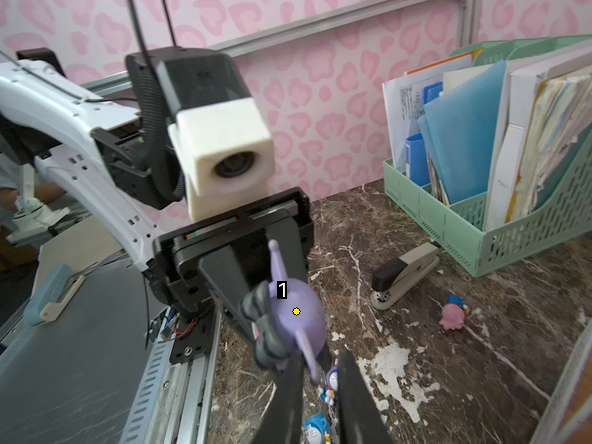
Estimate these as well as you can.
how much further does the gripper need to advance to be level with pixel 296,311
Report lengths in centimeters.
around 1.7 centimeters
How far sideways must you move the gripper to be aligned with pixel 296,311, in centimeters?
1.0 centimeters left
